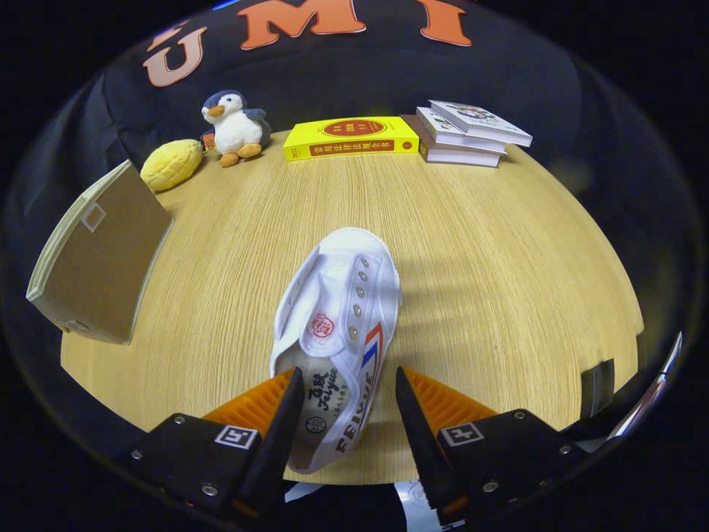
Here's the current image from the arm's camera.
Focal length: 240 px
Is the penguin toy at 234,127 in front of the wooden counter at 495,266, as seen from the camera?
no
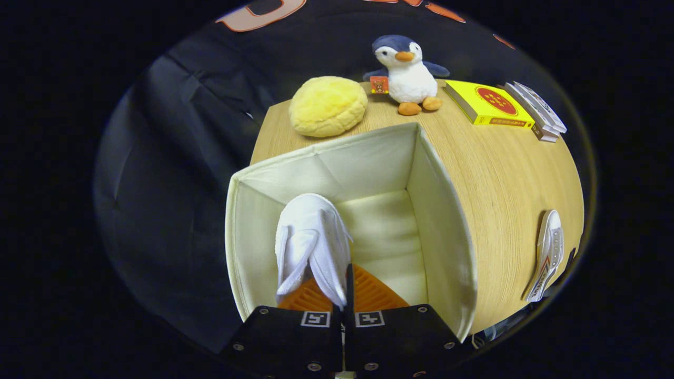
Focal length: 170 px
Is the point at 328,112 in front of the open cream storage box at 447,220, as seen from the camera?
no
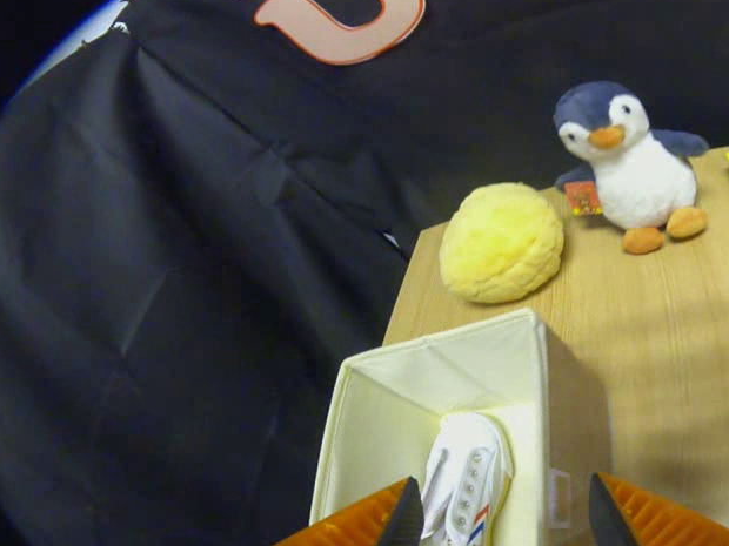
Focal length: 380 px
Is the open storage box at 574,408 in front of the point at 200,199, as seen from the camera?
yes
